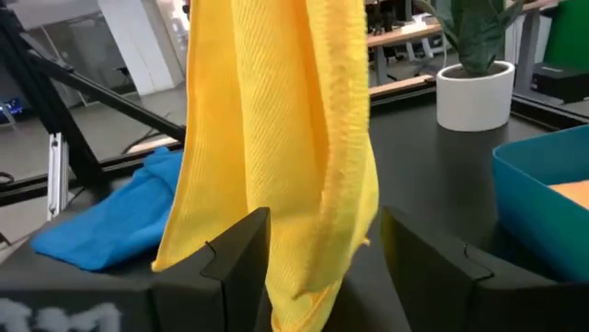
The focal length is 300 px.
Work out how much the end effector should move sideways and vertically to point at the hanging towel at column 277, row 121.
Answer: 0.7 in left, 1.2 in up
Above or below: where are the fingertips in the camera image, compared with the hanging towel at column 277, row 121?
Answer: below
